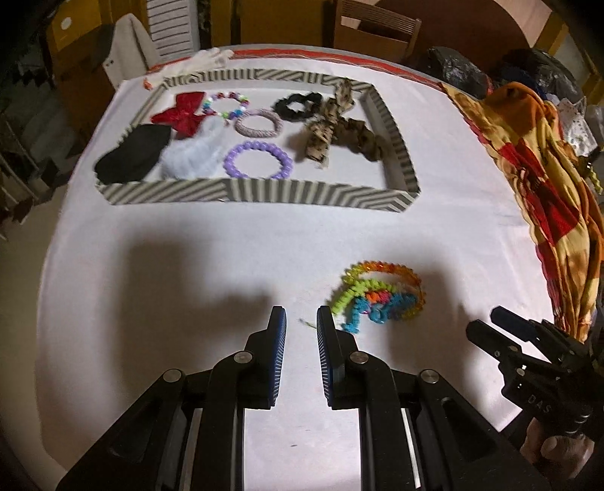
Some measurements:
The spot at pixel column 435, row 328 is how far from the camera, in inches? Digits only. 7.5
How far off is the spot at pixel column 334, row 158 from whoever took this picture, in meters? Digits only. 0.247
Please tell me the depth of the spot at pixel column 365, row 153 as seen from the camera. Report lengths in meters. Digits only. 0.251
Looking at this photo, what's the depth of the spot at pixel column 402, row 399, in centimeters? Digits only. 6.3
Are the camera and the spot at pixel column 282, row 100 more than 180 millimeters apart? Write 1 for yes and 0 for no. 1
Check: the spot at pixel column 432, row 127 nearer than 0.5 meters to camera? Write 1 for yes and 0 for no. 1
